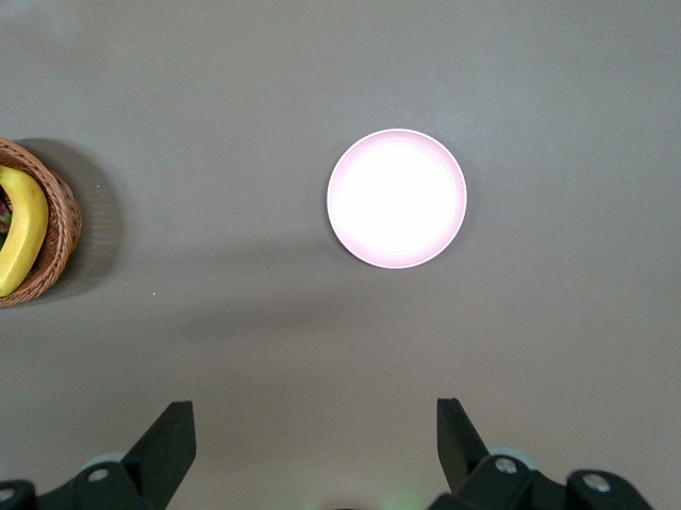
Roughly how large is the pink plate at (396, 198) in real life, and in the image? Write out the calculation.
Physical span: about 19.6 cm
Edges: (396, 129), (396, 268)
Apparent span = 268 - 129 = 139 px
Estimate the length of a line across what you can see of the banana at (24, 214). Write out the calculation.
Physical span: about 15.6 cm
Edges: (24, 172), (24, 279)
Apparent span = 279 - 172 = 107 px
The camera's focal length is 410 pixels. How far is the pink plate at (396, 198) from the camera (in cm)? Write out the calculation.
Depth = focal length * physical span / apparent span = 410 * 19.6 / 139 = 57.8 cm
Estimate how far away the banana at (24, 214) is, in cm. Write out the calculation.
Depth = focal length * physical span / apparent span = 410 * 15.6 / 107 = 59.8 cm
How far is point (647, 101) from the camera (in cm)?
55.9
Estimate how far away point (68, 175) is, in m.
0.63
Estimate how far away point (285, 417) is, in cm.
67.4
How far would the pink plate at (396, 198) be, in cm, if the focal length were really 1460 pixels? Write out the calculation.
Depth = focal length * physical span / apparent span = 1460 * 19.6 / 139 = 205.9 cm
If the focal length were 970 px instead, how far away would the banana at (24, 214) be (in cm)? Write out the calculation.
Depth = focal length * physical span / apparent span = 970 * 15.6 / 107 = 141.4 cm
